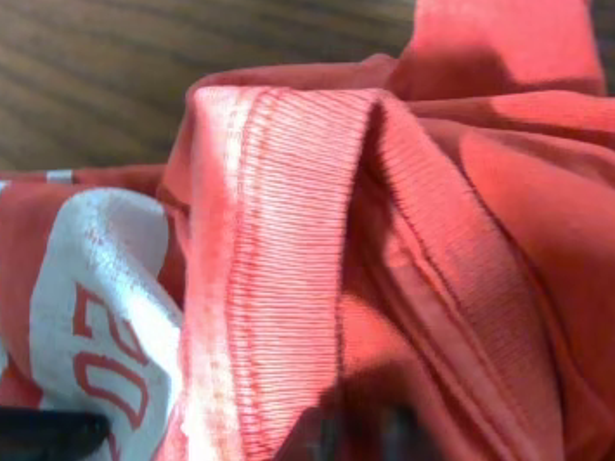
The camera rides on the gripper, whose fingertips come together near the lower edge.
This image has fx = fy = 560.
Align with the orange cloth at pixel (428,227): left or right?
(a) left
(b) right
(b) right
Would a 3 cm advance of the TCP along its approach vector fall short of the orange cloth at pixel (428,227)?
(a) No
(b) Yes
(a) No
